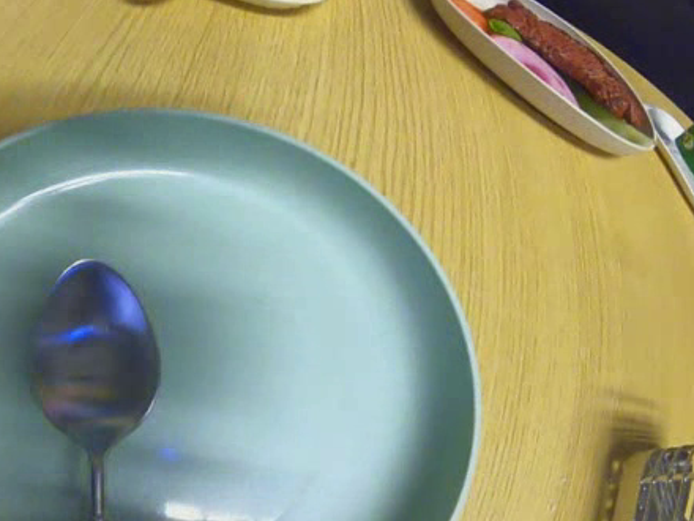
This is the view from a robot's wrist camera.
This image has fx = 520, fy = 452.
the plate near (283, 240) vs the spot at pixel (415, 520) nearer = the spot at pixel (415, 520)
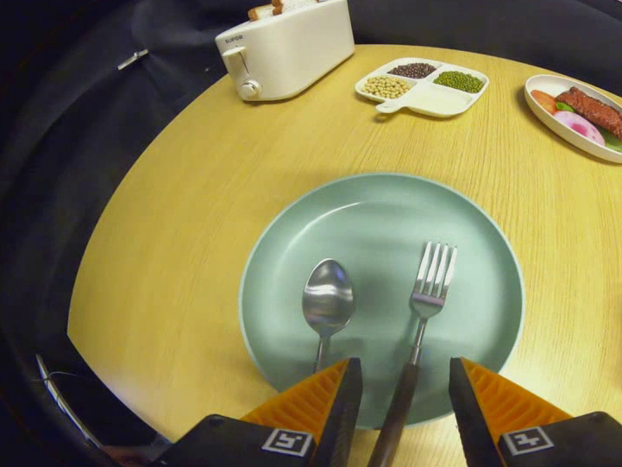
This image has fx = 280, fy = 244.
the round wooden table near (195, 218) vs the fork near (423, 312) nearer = the fork
